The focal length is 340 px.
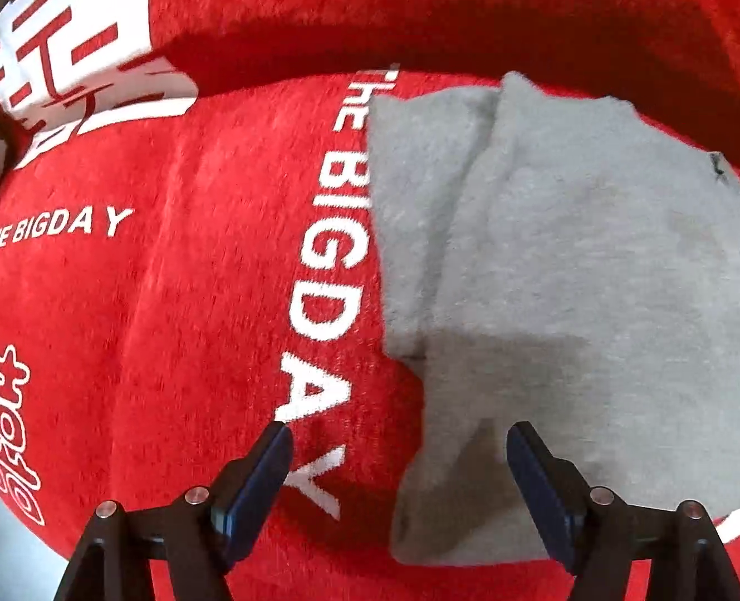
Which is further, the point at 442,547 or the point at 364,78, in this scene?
the point at 364,78

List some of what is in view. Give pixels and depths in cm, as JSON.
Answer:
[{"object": "small grey garment", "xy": [590, 266], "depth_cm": 14.5}, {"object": "red blanket", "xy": [173, 300], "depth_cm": 19.4}]

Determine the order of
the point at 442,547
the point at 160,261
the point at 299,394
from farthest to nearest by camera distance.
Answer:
the point at 160,261 > the point at 299,394 > the point at 442,547

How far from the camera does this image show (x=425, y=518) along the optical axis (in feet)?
0.40

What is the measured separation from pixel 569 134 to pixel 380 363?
0.641ft

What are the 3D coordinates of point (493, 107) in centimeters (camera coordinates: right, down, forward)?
(7.8, -13.0, 19.3)

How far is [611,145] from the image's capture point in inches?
7.32

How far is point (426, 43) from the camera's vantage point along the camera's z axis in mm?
204

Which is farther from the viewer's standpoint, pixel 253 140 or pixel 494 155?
pixel 253 140

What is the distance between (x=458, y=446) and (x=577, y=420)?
0.181 ft

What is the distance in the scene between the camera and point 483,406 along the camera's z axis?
0.13 metres

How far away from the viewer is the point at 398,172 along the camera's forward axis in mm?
176

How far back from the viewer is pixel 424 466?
13.1 centimetres

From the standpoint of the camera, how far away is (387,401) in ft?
0.49

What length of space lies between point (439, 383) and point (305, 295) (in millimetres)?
79

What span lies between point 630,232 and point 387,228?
0.14 m

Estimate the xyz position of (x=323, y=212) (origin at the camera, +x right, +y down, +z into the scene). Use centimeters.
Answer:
(-2.7, -5.0, 18.9)

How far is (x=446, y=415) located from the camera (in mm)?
135
